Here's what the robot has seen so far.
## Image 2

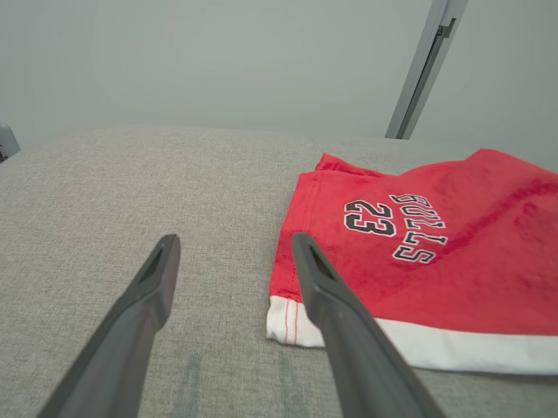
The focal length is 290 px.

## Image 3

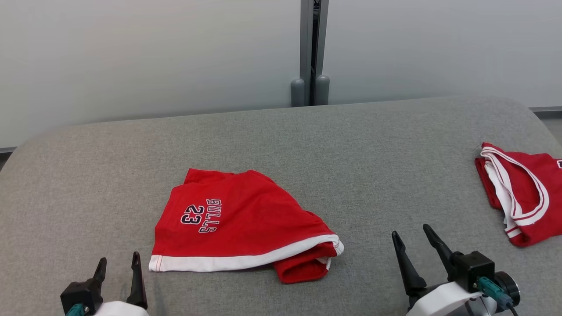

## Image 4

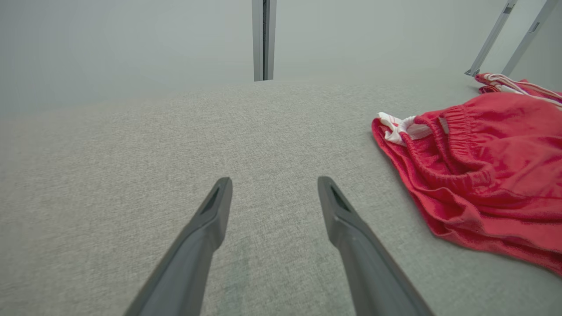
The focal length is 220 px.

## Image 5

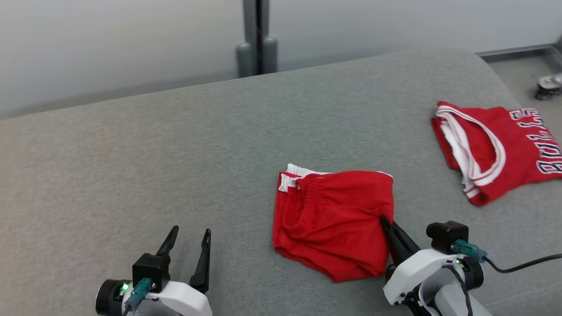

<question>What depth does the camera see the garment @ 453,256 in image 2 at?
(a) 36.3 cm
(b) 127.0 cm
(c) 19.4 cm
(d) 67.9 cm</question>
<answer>(c)</answer>
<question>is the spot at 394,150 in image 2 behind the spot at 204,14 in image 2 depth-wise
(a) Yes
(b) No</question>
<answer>(b)</answer>
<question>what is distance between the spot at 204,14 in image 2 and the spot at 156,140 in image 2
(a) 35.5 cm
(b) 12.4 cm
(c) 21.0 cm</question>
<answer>(a)</answer>
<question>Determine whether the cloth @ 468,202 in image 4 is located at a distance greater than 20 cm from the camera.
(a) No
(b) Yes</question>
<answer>(a)</answer>
